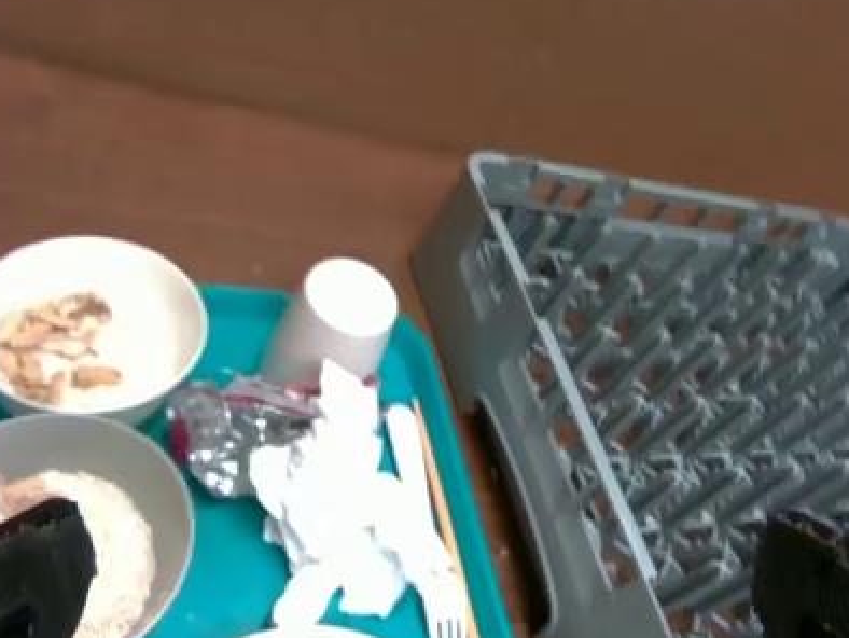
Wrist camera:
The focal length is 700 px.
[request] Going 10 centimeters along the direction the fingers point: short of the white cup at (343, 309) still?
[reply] yes
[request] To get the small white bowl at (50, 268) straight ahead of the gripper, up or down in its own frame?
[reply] Move the gripper down.
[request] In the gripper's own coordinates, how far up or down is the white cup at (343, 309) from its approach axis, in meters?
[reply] Move 0.115 meters down.
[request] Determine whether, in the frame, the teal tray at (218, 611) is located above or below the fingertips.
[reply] In the frame, the teal tray at (218, 611) is below the fingertips.
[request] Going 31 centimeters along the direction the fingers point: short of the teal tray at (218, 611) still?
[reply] no
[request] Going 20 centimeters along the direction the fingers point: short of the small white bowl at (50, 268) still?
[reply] yes
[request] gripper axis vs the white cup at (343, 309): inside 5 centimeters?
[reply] no
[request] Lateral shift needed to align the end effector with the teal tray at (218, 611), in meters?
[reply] Just about 0.101 meters left.
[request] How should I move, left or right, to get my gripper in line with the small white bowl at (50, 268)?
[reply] Left for the small white bowl at (50, 268).
